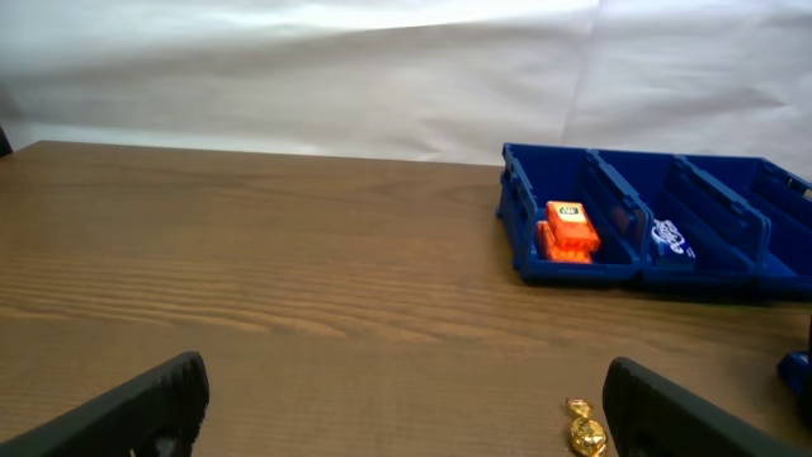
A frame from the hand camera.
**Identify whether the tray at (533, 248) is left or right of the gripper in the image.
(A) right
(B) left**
(A)

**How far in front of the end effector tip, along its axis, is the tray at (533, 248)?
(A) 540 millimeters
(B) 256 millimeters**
(B)

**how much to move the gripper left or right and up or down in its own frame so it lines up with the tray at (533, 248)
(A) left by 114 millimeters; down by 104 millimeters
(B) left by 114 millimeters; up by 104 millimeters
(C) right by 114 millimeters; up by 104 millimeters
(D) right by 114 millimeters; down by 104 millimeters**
(D)

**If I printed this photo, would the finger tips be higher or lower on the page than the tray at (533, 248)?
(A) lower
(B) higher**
(A)

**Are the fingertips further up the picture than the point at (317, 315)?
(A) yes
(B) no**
(B)

